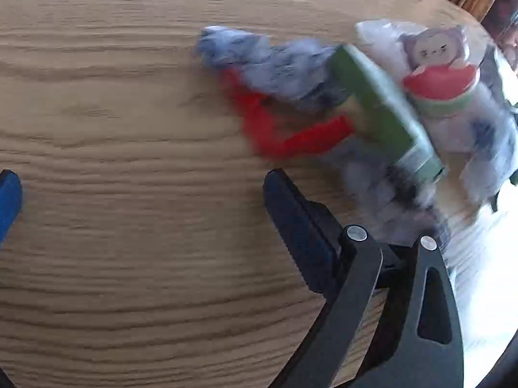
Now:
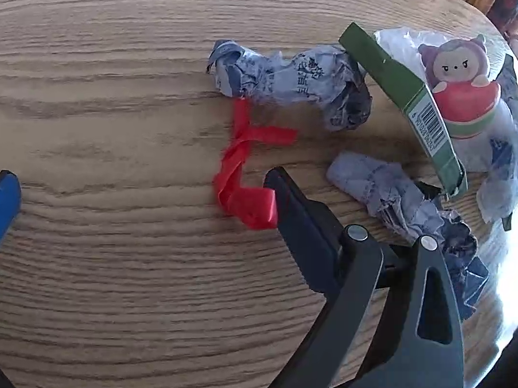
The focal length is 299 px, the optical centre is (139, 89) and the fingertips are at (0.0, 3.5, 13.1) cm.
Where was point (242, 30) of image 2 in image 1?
[234, 14]
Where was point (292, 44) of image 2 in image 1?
[280, 28]
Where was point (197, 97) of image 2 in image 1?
[191, 70]
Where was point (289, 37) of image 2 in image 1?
[278, 22]
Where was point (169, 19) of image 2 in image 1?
[167, 2]
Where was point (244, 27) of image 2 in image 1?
[236, 11]
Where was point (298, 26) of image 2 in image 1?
[287, 13]
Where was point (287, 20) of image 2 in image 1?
[276, 8]
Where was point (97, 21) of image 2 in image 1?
[100, 2]
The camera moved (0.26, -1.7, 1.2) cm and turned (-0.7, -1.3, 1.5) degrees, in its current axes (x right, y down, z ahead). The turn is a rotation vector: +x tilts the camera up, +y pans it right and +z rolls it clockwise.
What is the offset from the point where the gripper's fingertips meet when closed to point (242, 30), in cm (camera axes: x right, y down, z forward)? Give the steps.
Match in image 1: (234, 14)
Lens distortion: small
Corrected for the turn = (234, 14) rotated by (0.7, 1.3, -1.5) degrees = (240, 7)
Shift in y = 7 - 30 = -23 px
Pixels from centre = 7 - 89 = -82 px
Depth = (focal length · move down - pixels from centre · move ahead) / shift = (299 · (-1.7) - (-82) · 1.2) / (-23) = (-508.3 - (-98.4)) / (-23) = -409.9 / (-23) = 17.8 cm
Right of the camera ≈ 6.5 cm
Down from the camera ≈ -3.7 cm
Offset = (right, down, depth) - fingertips = (6.5, -3.7, 17.8) - (0.0, 3.5, 13.1) = (6.5, -7.2, 4.7) cm
Would closing now pinch that exact spot? no
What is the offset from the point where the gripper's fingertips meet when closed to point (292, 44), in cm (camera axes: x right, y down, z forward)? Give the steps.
Match in image 1: (280, 28)
Lens distortion: too large to triangulate
Depth by eye ≈ 16.3 cm
Right of the camera ≈ 9.2 cm
Down from the camera ≈ -2.7 cm
Offset = (right, down, depth) - fingertips = (9.2, -2.7, 16.3) - (0.0, 3.5, 13.1) = (9.2, -6.2, 3.2) cm
Would closing now pinch that exact spot? no
